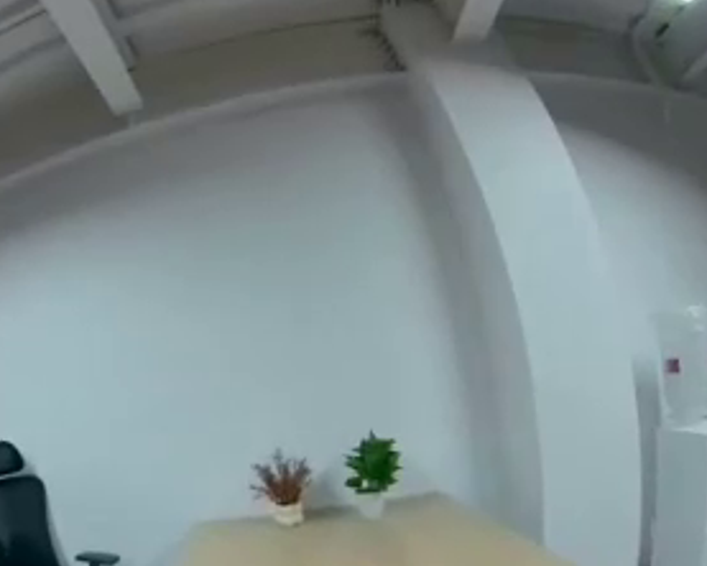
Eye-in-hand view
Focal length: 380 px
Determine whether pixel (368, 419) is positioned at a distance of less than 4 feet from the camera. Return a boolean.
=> false
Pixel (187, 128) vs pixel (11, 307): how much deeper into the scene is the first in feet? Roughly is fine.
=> 2 feet
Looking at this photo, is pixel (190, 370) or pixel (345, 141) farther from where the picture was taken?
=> pixel (345, 141)
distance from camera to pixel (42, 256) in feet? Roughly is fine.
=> 6 feet
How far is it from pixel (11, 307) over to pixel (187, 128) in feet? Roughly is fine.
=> 5 feet
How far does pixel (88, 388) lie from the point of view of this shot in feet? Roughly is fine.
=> 5 feet
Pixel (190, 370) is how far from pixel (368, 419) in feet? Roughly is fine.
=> 3 feet
